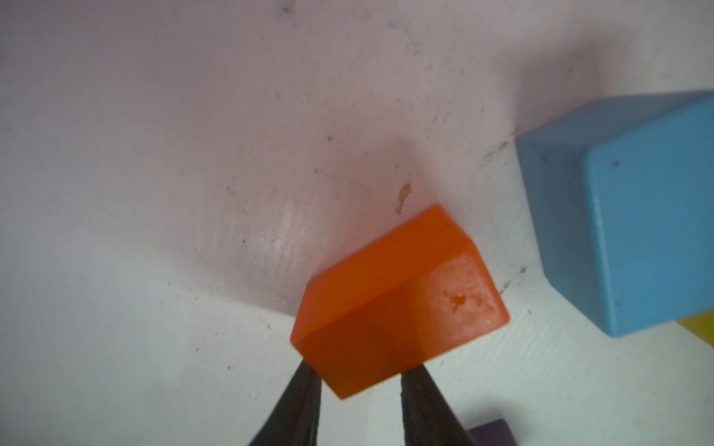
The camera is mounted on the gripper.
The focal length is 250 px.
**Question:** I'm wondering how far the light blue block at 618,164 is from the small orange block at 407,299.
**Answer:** 5.8 cm or so.

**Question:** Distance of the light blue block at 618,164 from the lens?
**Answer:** It's 5.7 cm away.

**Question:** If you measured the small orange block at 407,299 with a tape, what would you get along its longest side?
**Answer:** I'd say 6.0 cm.

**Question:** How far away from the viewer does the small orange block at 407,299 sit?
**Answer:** That's 7.2 cm.

